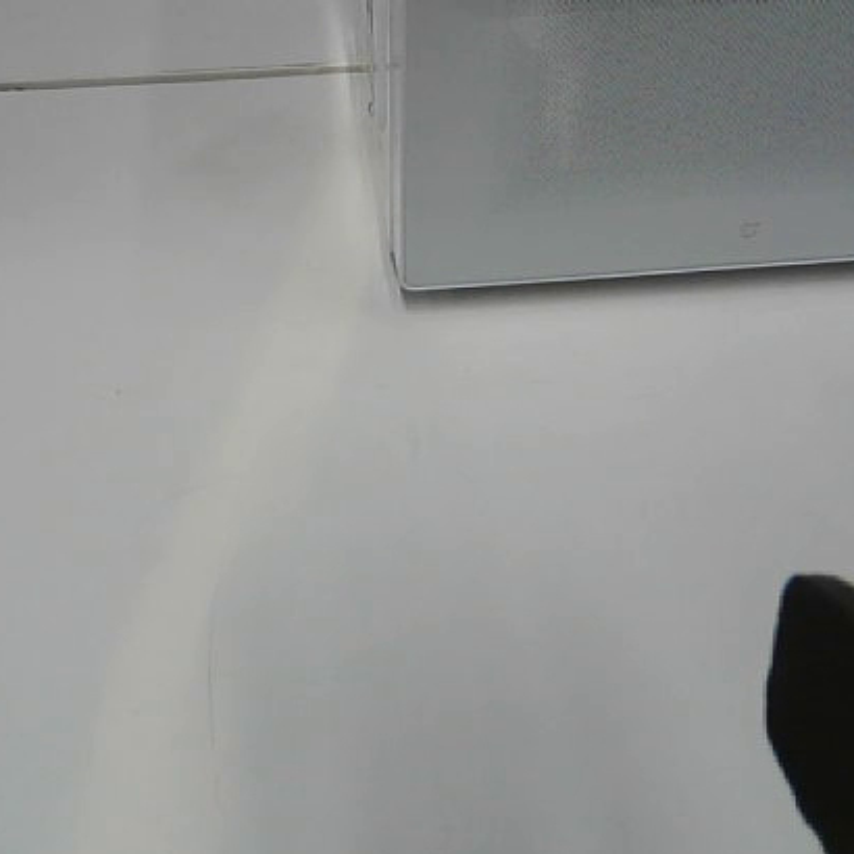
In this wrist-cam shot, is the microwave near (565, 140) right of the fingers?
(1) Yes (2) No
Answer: 1
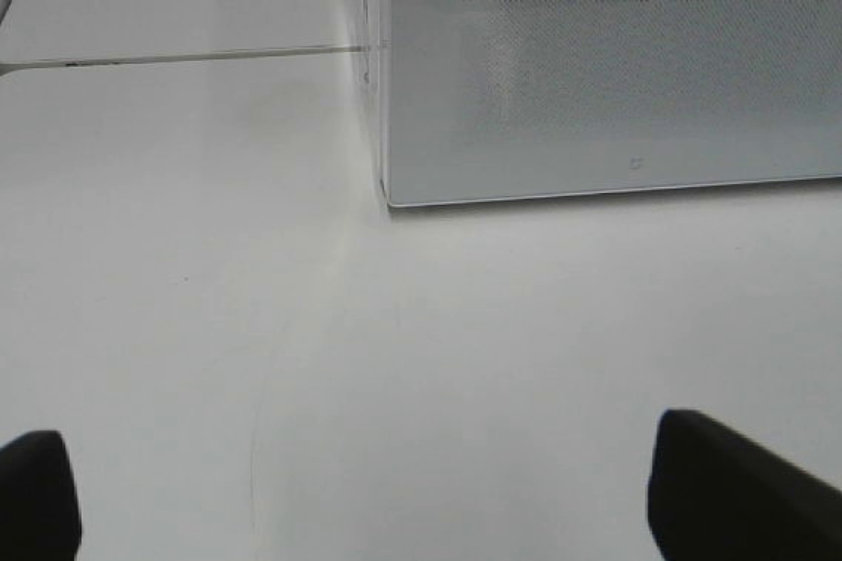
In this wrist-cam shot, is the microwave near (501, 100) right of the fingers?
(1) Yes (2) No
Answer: 1
